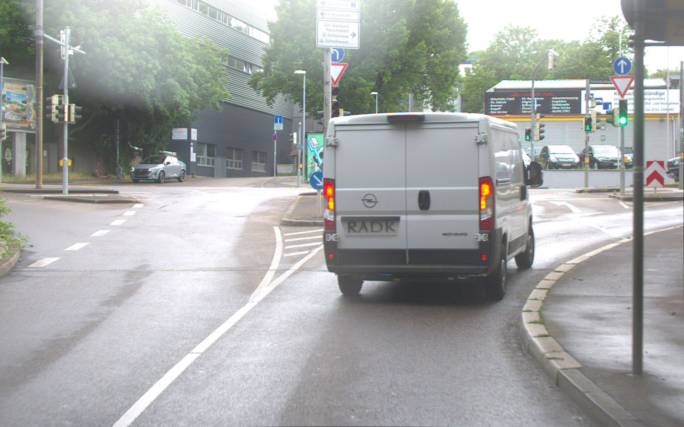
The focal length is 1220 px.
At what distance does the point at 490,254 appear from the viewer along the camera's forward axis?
43.8ft

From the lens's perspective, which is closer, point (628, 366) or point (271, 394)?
point (271, 394)

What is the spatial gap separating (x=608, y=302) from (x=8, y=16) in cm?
5787

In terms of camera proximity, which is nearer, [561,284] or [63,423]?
[63,423]

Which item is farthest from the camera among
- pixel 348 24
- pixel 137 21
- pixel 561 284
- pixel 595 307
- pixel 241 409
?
pixel 137 21

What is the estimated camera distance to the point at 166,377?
948cm

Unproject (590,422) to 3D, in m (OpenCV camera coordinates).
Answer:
(1.64, 1.39, 7.97)

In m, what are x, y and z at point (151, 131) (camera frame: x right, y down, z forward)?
(-12.01, -4.95, 77.84)

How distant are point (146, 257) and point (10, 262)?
268 centimetres

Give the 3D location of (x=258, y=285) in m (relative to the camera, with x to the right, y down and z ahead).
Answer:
(-1.06, 0.99, 15.97)

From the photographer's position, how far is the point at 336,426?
25.2 ft

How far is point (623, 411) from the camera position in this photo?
765 centimetres

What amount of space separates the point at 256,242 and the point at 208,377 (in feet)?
43.1

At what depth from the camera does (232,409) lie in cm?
824

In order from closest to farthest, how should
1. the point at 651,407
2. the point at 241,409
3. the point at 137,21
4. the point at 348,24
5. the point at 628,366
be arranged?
1. the point at 651,407
2. the point at 241,409
3. the point at 628,366
4. the point at 348,24
5. the point at 137,21

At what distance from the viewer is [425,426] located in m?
7.74

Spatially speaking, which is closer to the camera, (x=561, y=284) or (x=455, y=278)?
(x=455, y=278)

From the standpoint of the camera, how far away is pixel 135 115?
3042 inches

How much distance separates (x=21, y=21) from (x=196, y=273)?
5256 centimetres

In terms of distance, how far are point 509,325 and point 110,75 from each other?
199 ft

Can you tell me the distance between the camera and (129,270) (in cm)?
1804

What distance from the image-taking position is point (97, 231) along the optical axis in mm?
25390

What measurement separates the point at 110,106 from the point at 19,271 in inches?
2117
